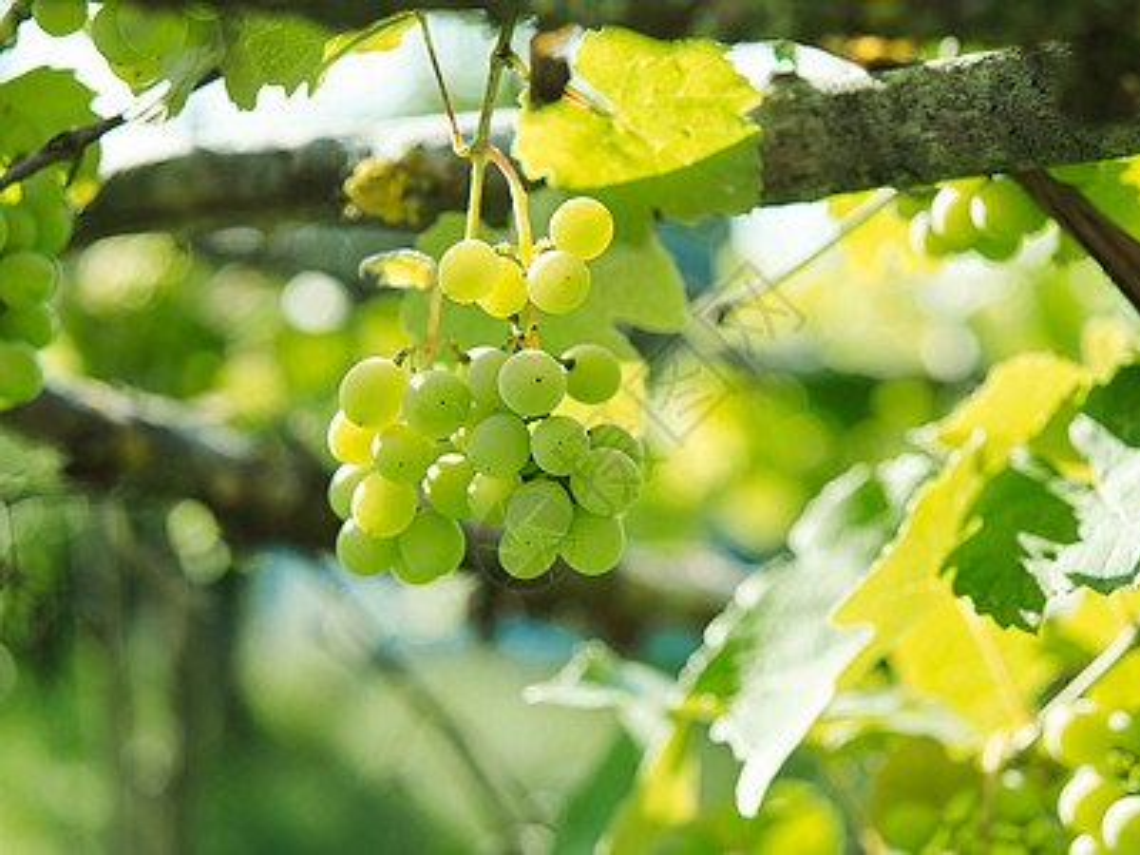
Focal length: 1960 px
Input: How far is the grape bunch located at (488, 431) from where the picture was taken?
A) 28 centimeters
B) 75 centimeters
C) 46 centimeters
D) 17 centimeters
Output: C
Input: distance camera the large grape leaf located at (651, 126)
A) 52 centimeters
B) 86 centimeters
Output: A
Input: Camera-to-surface at (508, 403) range?
A) 46 centimeters
B) 29 centimeters
Output: A
Input: How much distance separates the camera from the surface at (420, 517)?
A) 49 centimeters
B) 31 centimeters
Output: A
Input: How far do you reckon the grape bunch located at (488, 431) is from the large grape leaf located at (651, 126)?
A) 23 centimeters
B) 2 centimeters
C) 11 centimeters
D) 5 centimeters
Output: C
Input: Using depth, how far is the surface at (420, 517) from the surface at (508, 403)?
A) 5 centimeters
B) 3 centimeters
Output: A
Input: What distance separates the surface at (614, 86) from the camera?
A) 51 centimeters
B) 10 centimeters
C) 17 centimeters
D) 29 centimeters
Output: A
